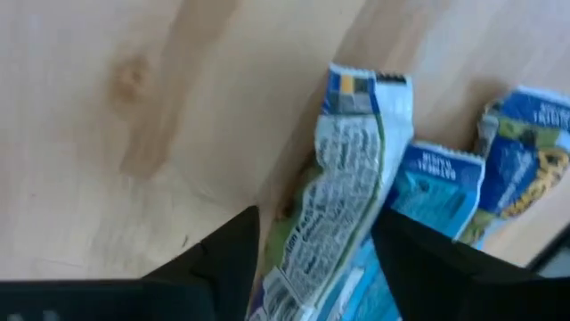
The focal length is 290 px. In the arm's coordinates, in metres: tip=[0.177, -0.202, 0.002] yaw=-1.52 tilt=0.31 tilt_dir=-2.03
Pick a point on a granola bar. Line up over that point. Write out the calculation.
Granola bar: pixel (347, 178)
Where the gripper would land: (314, 213)
Offset right in the picture ≈ 0.005 m
Offset up in the picture ≈ 0.023 m
Picture right, in the arm's axes = (cos(yaw), sin(yaw)) = (cos(-1.52), sin(-1.52)) = (0.051, -0.999)
Picture up, in the arm's axes = (-sin(yaw), cos(yaw)) = (0.999, 0.051)
Move = offset right × picture right + offset up × picture up = 0.005 × (0.051, -0.999) + 0.023 × (0.999, 0.051) = (0.023, -0.004) m
New position = tip + move = (0.177, -0.202) + (0.023, -0.004) = (0.200, -0.206) m
Length of the move = √(0.023² + (-0.004)²) = 0.023 m
Lined up before moving (within 0.02 m)? 0.023 ≥ 0.02, so no
